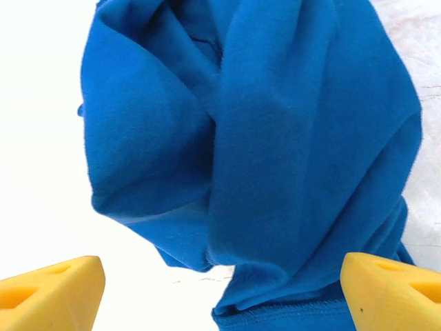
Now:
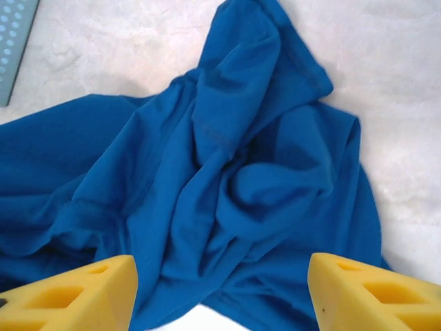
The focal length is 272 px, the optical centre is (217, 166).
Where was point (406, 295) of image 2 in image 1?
on the gripper
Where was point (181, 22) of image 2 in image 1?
out of view
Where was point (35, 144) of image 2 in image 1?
out of view
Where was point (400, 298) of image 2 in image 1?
on the gripper
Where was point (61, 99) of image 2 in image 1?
out of view
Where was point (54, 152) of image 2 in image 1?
out of view
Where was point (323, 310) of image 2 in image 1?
on the gripper
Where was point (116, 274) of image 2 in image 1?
on the gripper
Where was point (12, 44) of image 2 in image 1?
out of view
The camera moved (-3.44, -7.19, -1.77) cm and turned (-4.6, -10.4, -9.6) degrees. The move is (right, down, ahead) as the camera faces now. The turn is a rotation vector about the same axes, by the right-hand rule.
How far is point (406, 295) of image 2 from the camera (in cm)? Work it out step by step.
Match in image 1: it moves with the camera, so can't triangulate
Estimated depth ≈ 6.6 cm
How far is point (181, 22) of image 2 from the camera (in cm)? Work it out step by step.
Match in image 1: out of view, so can't triangulate
Estimated depth ≈ 30.5 cm
